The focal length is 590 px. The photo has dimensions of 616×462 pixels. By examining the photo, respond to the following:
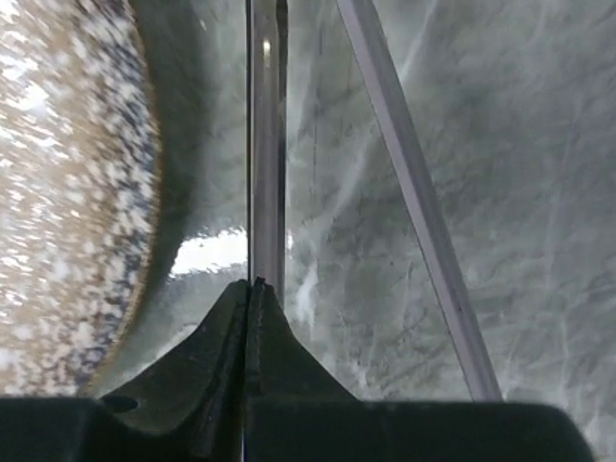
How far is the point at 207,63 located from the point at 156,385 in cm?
10.4

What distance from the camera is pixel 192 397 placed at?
0.08m

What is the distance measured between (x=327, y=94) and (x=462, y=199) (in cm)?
4.9

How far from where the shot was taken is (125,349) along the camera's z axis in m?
0.20

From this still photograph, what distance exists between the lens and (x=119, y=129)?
0.15 meters

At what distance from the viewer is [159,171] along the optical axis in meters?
0.15

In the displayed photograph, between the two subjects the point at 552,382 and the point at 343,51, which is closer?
the point at 343,51

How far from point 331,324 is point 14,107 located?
0.12m

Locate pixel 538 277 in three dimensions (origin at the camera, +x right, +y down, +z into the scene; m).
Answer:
(0.067, 0.013, 0.176)

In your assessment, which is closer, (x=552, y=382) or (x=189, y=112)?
(x=189, y=112)

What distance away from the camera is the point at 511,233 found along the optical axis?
0.17 metres

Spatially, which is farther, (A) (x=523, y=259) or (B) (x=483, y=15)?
(A) (x=523, y=259)

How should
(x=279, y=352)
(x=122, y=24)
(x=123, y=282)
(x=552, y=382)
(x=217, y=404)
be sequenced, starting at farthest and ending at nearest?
(x=552, y=382) > (x=123, y=282) > (x=122, y=24) > (x=279, y=352) > (x=217, y=404)

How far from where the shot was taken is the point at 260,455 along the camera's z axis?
0.106ft

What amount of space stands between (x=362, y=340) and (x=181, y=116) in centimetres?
9.0

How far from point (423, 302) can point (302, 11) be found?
0.09 meters

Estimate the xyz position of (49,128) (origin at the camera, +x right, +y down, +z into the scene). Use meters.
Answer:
(-0.074, -0.029, 0.162)

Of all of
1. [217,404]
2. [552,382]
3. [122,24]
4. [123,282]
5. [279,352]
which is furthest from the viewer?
[552,382]

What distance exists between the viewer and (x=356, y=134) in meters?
0.17

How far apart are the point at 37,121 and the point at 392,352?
0.423 feet

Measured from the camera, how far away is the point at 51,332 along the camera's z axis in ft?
0.61

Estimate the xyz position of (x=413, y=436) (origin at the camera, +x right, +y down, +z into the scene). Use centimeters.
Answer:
(0.6, 1.1, 3.3)

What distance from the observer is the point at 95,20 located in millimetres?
142
